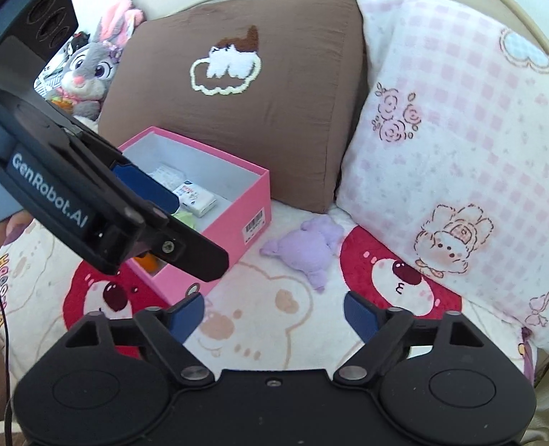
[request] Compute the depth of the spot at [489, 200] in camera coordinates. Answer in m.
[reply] 0.259 metres.
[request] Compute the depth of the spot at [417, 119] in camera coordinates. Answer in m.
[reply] 0.275 metres.
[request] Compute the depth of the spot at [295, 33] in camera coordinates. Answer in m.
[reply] 0.300 metres.
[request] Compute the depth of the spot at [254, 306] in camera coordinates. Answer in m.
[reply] 0.342 metres.
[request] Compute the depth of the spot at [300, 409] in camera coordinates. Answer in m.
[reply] 0.044 metres.
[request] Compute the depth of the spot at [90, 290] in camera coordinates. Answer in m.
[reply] 0.343 metres.
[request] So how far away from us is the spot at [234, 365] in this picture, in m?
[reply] 0.289 metres.
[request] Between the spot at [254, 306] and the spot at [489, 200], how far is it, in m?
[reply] 0.343 metres.
